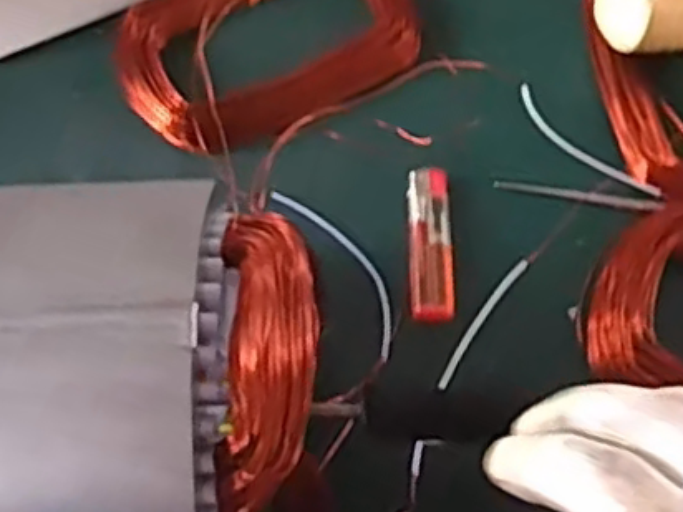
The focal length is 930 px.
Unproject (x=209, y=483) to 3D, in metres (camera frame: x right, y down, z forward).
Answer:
(-0.042, 0.070, 0.305)

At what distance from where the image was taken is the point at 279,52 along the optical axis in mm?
606

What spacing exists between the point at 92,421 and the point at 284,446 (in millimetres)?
59

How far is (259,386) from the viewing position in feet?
0.98

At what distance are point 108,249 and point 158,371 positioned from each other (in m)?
0.05

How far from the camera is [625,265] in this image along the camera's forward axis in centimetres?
48.9

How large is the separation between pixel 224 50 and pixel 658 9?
265 mm

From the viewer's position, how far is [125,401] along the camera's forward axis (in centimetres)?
28.4

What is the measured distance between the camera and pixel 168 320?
0.29m

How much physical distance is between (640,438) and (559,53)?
1.198 feet

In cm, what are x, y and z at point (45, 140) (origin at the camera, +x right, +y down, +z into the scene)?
(-19.2, -7.6, 59.7)

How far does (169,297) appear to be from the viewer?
292mm

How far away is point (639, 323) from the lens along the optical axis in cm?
47.9

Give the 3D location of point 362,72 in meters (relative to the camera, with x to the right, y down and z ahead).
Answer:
(0.012, -0.111, 0.549)

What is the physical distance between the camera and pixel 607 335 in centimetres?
48.9

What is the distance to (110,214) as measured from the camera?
1.042 feet

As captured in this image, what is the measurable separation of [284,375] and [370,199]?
8.95 inches
